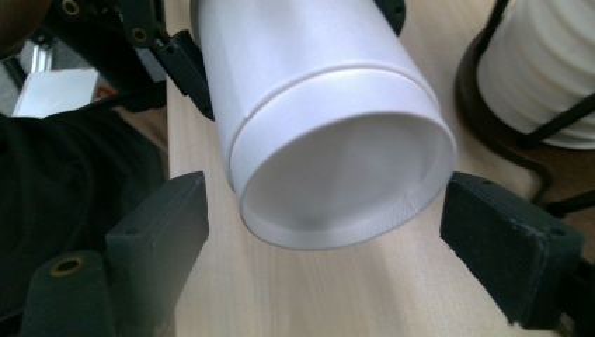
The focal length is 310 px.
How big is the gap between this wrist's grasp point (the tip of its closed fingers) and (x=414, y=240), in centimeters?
8.9

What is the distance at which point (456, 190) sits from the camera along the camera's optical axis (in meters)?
0.09

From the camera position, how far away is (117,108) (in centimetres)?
34.1

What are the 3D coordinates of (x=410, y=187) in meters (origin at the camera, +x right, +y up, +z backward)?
(0.038, -0.007, -0.103)

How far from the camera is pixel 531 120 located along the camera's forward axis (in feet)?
0.50

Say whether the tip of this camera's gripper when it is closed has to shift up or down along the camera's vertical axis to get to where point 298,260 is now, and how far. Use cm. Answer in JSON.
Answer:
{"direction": "down", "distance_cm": 4.8}

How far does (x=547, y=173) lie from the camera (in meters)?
0.16

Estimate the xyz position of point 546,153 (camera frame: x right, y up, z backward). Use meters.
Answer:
(0.134, 0.008, -0.163)

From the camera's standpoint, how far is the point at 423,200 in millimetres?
92

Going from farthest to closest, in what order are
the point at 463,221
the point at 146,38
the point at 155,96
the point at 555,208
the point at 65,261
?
the point at 155,96, the point at 555,208, the point at 146,38, the point at 463,221, the point at 65,261

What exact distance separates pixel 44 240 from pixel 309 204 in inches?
9.25

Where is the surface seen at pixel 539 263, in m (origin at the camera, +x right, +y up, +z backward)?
(0.050, -0.019, -0.062)

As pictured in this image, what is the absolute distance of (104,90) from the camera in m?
0.89

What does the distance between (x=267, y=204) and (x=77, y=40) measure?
39.6 centimetres

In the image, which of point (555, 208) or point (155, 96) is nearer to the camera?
point (555, 208)

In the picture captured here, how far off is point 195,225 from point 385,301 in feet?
0.40

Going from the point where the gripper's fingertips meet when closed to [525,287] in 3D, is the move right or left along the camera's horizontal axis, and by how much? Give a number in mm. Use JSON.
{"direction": "right", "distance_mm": 41}

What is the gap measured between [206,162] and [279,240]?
0.405 feet

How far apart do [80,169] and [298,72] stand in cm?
26.3

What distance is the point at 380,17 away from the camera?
0.315 ft

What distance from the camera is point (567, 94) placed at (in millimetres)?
130

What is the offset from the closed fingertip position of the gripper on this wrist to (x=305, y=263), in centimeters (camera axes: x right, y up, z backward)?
(-0.4, -4.9, -6.5)

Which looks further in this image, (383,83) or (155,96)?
(155,96)

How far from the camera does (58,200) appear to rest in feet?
0.79

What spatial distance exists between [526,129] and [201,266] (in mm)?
199

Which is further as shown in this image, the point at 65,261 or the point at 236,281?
the point at 236,281

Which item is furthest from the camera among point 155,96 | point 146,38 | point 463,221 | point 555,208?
point 155,96
